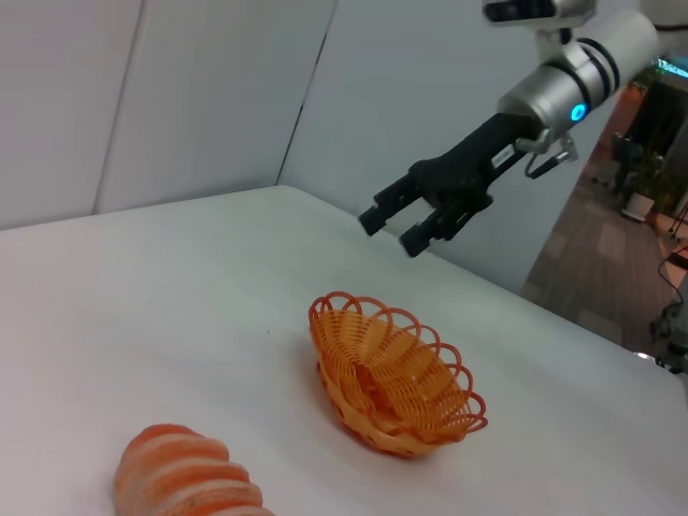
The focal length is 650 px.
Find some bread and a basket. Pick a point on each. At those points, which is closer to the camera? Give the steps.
Bread: at (188, 477), depth ≈ 30.1 cm
Basket: at (391, 371), depth ≈ 48.8 cm
Compare the depths: 30.1 < 48.8
Answer: bread
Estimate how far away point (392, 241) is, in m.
0.883
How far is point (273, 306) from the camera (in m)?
0.574
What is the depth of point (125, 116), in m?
0.611
